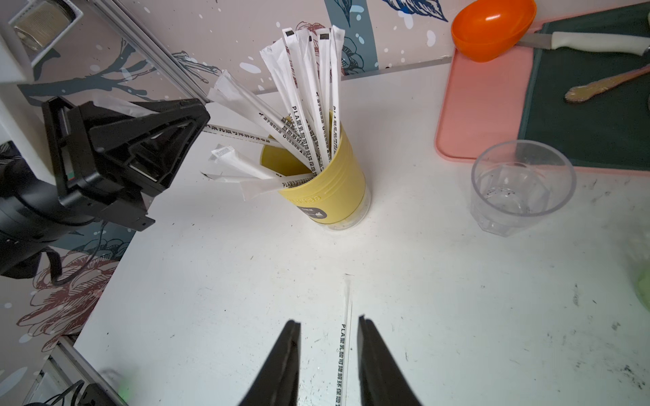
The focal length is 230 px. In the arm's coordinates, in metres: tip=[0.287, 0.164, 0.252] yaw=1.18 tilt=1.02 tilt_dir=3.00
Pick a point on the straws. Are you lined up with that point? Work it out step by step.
Straws: at (309, 87)
Where the gripper would land if lowered vertically: (397, 336)
Offset right in the image ≈ -0.044 m
Offset up in the image ≈ 0.232 m
Image right, in the arm's axes = (cos(yaw), sin(yaw)) = (cos(1.18), sin(1.18)) = (0.381, 0.925)
Image up, in the arm's axes = (-sin(yaw), cos(yaw)) = (-0.925, 0.381)
Move = offset right × image right + offset up × image up = -0.044 × (0.381, 0.925) + 0.232 × (-0.925, 0.381) = (-0.231, 0.048) m
New position = tip + move = (0.287, 0.164) + (-0.231, 0.048) = (0.056, 0.212) m
Distance to move = √((-0.231)² + 0.048²) = 0.236 m
Lined up (within 0.02 m)? 0.236 ≥ 0.02, so no
